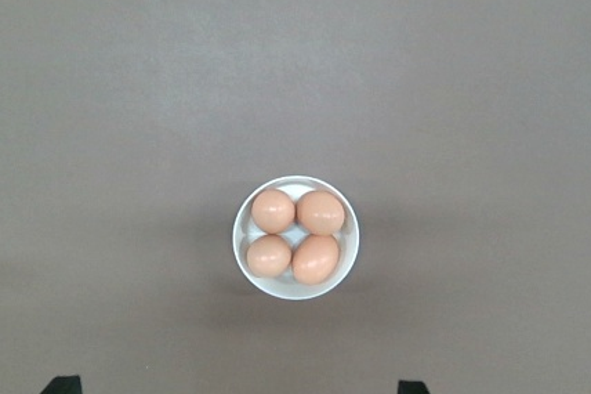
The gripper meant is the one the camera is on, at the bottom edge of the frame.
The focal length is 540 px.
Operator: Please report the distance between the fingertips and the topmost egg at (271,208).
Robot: 13.2 inches
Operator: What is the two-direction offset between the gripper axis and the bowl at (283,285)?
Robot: 0.7 inches right / 2.6 inches down
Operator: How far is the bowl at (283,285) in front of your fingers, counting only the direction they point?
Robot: 13.8 inches
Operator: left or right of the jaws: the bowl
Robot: Right
